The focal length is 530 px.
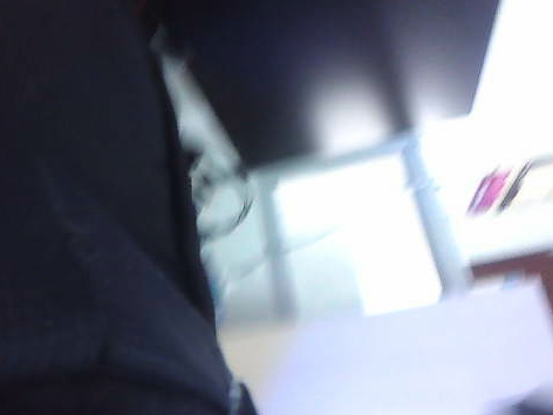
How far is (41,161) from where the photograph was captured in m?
0.119

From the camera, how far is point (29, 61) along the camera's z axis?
130 mm

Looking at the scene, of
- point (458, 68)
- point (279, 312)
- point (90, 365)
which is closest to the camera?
point (90, 365)

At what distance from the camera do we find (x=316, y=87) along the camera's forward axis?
62.2 cm

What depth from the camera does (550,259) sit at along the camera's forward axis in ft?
6.332

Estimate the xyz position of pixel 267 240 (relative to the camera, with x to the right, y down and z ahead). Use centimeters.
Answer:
(-1.5, 5.7, 90.3)

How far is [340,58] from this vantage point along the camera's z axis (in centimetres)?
57.5

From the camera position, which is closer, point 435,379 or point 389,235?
point 435,379

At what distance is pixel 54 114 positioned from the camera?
133 millimetres

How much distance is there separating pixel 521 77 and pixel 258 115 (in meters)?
0.541

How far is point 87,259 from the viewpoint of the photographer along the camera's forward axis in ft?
0.374

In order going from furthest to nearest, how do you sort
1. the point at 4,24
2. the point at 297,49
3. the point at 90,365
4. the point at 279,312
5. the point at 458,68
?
1. the point at 279,312
2. the point at 458,68
3. the point at 297,49
4. the point at 4,24
5. the point at 90,365

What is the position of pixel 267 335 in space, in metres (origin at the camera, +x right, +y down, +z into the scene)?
(-0.012, 0.170, 0.711)

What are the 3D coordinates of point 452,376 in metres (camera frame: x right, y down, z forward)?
(0.216, 0.208, 0.667)

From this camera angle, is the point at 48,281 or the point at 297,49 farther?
the point at 297,49

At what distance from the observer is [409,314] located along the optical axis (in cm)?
69.5

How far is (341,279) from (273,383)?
0.237m

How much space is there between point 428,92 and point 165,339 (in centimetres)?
60.6

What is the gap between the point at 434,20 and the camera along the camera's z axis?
0.536 m

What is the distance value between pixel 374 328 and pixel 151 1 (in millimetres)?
474

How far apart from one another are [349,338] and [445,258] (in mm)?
239

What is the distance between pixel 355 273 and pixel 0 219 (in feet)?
2.627

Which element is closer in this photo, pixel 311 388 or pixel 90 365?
pixel 90 365
